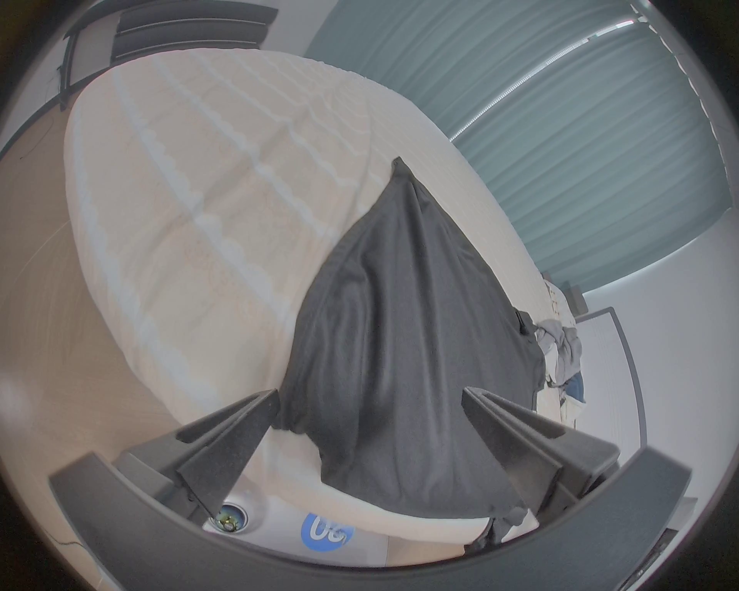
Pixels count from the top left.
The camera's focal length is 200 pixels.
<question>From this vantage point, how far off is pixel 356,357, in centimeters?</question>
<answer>The depth is 13.3 centimeters.</answer>
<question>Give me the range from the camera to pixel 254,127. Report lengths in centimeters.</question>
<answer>I'd estimate 16.2 centimeters.</answer>
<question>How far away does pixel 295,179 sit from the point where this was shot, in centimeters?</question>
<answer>17.3 centimeters from the camera.</answer>
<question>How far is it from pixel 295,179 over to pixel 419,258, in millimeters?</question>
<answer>Close to 161 millimeters.</answer>
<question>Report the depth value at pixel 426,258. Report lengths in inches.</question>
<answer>9.3 inches, roughly.</answer>
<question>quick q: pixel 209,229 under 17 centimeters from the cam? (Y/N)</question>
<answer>Y</answer>
